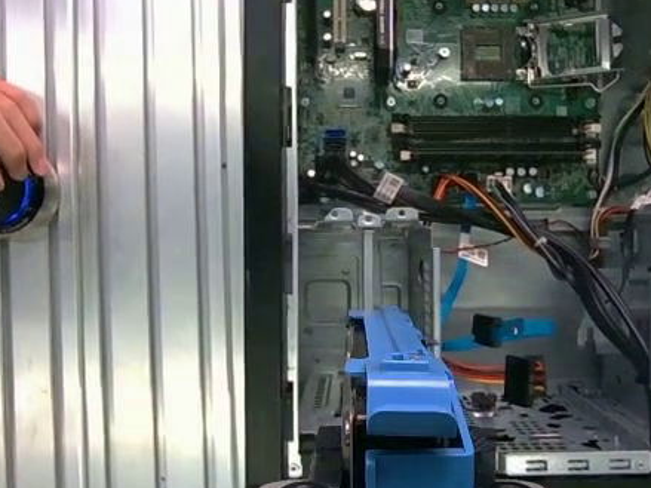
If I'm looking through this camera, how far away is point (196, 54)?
48.0cm
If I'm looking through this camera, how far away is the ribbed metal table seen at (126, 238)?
48.3cm
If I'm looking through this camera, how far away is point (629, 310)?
36.1cm
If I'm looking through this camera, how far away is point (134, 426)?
48.4cm
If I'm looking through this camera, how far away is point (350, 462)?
12.4cm
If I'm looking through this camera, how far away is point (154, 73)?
48.2cm
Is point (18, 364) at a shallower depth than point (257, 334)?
no
